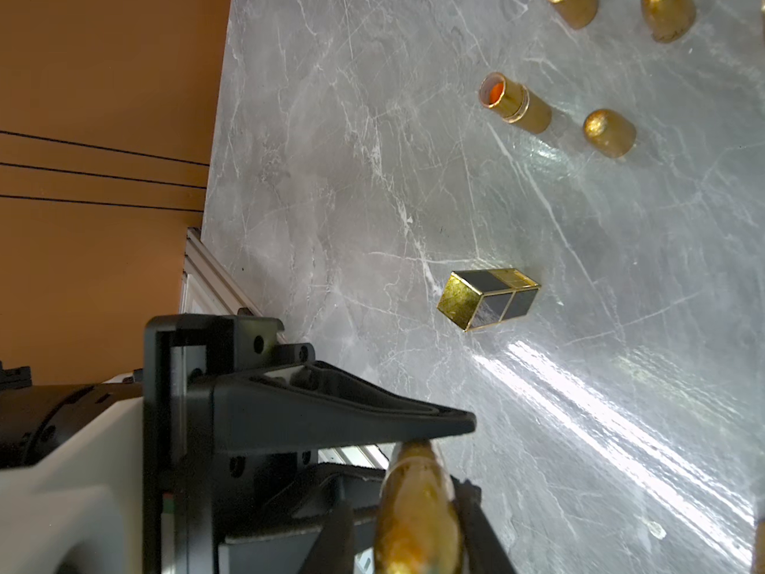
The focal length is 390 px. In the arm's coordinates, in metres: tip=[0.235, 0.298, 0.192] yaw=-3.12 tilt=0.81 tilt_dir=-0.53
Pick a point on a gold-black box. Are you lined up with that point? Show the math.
Gold-black box: pixel (486, 298)
Spot straight below the gripper: (614, 374)
Gap right in the picture ≈ -0.045 m
Gap up in the picture ≈ 0.043 m
Picture right, in the arm's axes = (cos(yaw), sin(yaw)) = (cos(-3.12), sin(-3.12)) = (-1.000, -0.022)
Picture up, in the arm's axes = (-sin(yaw), cos(yaw)) = (0.022, -1.000)
Move = gap right × picture right + gap up × picture up = -0.045 × (-1.000, -0.022) + 0.043 × (0.022, -1.000) = (0.046, -0.042) m
Goal = tip + move = (0.235, 0.298) + (0.046, -0.042) = (0.281, 0.256) m
Length of the move = √(0.046² + (-0.042)²) = 0.062 m
Lined up (within 0.02 m)? 0.062 ≥ 0.02, so no
